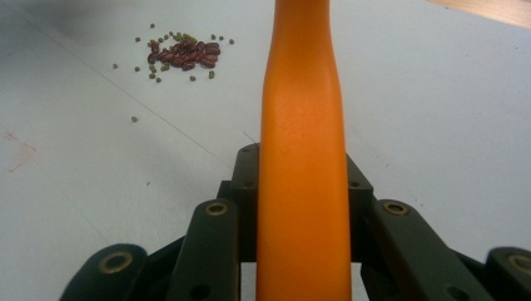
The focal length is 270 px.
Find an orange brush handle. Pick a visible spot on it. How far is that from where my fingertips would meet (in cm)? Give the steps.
Where the fingertips would meet: at (286, 166), depth ≈ 11.2 cm
Orange brush handle: at (303, 203), depth ≈ 6.9 cm
Forward = object depth - fingertip depth = 6.9 - 11.2 = -4.3 cm
Right of the fingertips ≈ 0.1 cm
Down from the fingertips ≈ 0.7 cm
Distance = √(forward² + right² + down²) = √((-4.3)² + 0.1² + 0.7²) = 4.4 cm
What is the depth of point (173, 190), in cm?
19.8
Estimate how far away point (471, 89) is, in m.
0.236
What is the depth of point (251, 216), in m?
0.081
